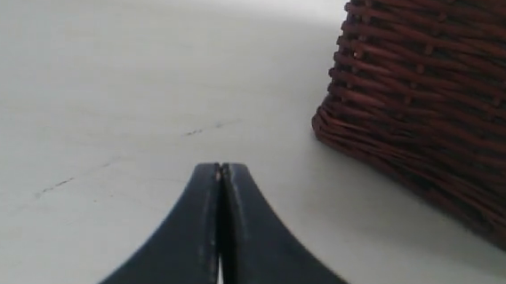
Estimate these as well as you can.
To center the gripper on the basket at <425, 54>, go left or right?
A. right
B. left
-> A
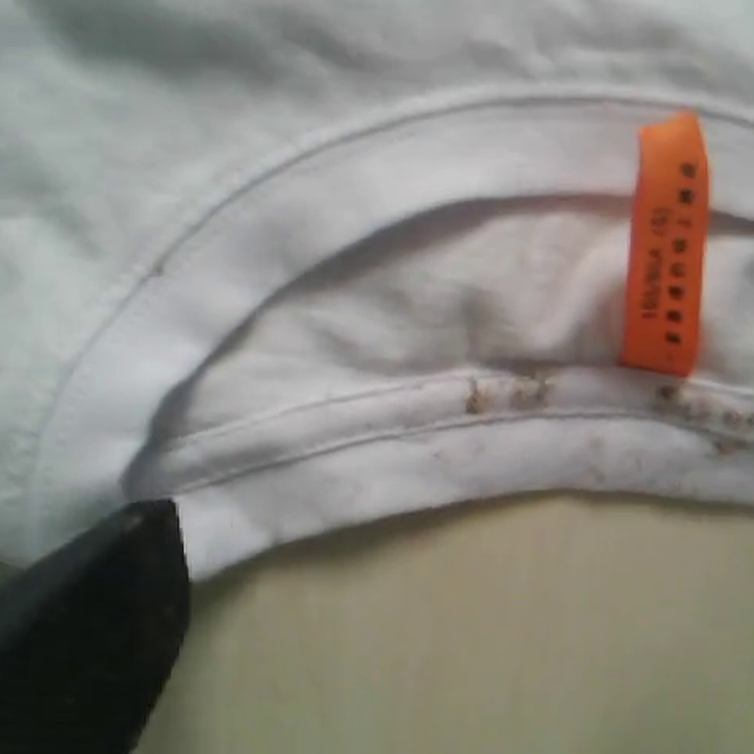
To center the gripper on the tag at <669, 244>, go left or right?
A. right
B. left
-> A
